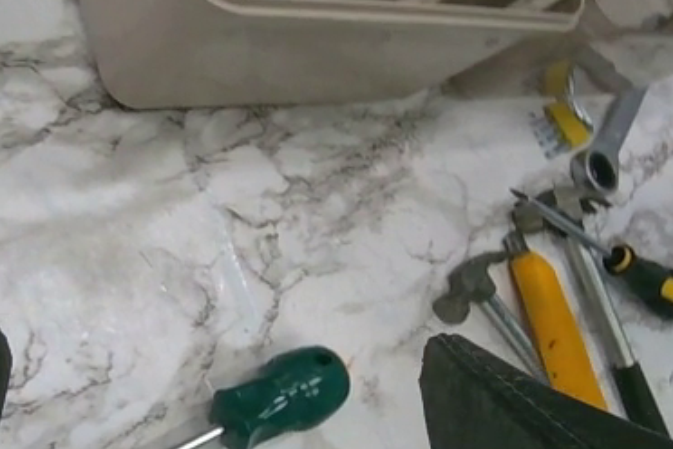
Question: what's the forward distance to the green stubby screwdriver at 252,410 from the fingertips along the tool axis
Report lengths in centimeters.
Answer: 5 cm along the approach axis.

